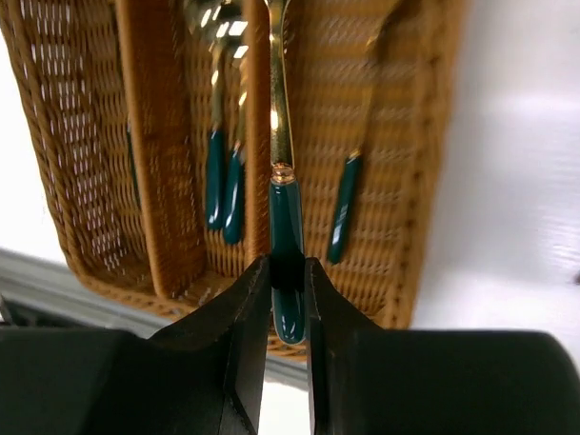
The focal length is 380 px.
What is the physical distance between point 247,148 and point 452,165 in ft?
0.427

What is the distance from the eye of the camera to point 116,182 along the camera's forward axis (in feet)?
1.132

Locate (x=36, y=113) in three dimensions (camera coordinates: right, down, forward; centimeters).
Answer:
(-18.9, -7.7, 28.2)

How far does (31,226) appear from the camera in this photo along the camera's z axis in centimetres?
44.0

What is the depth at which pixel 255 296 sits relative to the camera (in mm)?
100

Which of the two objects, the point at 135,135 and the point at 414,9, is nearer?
the point at 414,9

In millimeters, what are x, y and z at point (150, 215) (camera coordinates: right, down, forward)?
(-102, -1, 275)

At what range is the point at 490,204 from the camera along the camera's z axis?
23.4cm

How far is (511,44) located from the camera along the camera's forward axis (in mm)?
199

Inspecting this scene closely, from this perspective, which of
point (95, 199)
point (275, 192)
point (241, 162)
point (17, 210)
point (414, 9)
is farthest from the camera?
point (17, 210)

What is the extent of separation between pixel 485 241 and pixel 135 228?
0.299m

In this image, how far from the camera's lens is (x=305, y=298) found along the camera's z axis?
10.7 centimetres

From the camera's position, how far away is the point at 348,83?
23.0 centimetres

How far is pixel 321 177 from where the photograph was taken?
0.852 feet

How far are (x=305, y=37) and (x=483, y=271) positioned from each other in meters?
0.195

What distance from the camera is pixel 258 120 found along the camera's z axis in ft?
0.706

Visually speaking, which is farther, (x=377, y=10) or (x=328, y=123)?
(x=328, y=123)

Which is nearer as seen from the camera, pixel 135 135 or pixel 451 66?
pixel 451 66

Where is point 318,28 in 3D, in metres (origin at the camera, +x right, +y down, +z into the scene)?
(0.017, -0.115, 0.225)

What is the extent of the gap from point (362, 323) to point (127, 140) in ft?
0.978

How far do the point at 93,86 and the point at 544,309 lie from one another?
380mm

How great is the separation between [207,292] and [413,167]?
205 millimetres

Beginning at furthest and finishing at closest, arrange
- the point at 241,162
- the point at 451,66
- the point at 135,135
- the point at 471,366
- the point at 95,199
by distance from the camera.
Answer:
1. the point at 95,199
2. the point at 241,162
3. the point at 135,135
4. the point at 451,66
5. the point at 471,366
